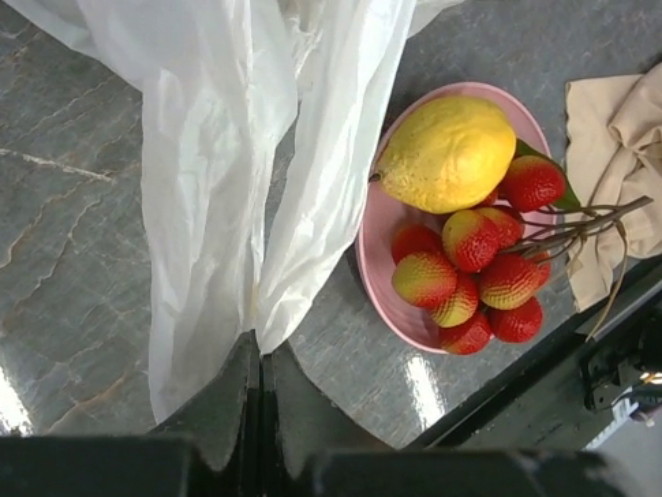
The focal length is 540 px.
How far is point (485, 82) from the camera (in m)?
0.418
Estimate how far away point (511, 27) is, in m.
0.420
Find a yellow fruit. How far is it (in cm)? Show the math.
Pixel: (449, 150)
Edge pixels: (421, 208), (475, 99)
Span in pixels = √((475 − 421)² + (208 − 99)²) = 122 px
Real span ≈ 7.2 cm
Distance = focal length × real span / span in pixels = 540 × 7.2 / 122 = 31.9 cm
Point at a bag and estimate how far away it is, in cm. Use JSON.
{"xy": [183, 19], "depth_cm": 15.4}
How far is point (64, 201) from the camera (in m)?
0.294
